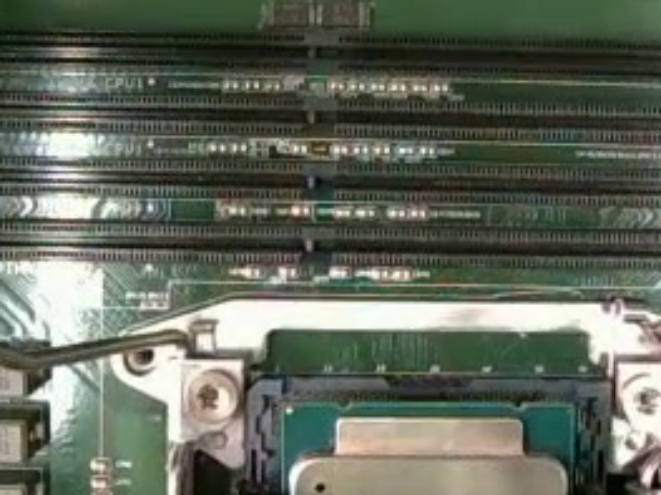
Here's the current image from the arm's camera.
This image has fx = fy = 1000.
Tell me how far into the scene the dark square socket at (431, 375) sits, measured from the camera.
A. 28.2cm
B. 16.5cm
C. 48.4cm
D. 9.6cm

B

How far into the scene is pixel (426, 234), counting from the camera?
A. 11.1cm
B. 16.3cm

B

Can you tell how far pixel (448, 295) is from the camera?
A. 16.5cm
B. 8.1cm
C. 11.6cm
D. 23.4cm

A

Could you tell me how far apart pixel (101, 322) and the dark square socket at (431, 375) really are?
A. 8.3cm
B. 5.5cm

B

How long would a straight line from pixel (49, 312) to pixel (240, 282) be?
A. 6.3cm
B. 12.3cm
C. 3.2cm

C

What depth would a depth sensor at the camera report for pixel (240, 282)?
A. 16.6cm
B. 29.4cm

A

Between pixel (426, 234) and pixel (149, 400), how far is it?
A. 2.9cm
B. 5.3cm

B

